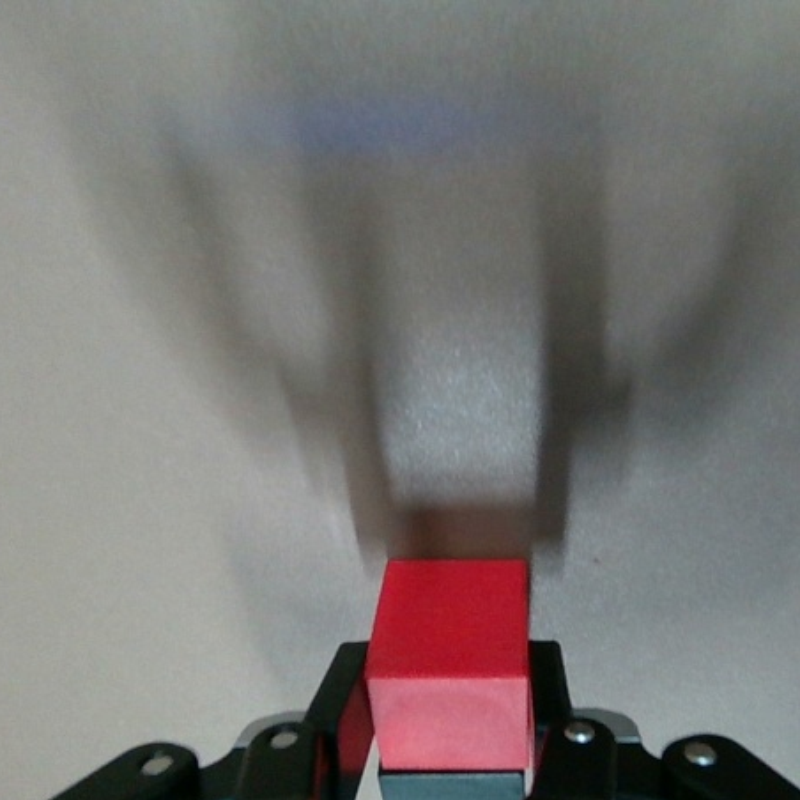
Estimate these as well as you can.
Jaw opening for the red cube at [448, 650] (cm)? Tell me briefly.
3 centimetres wide.
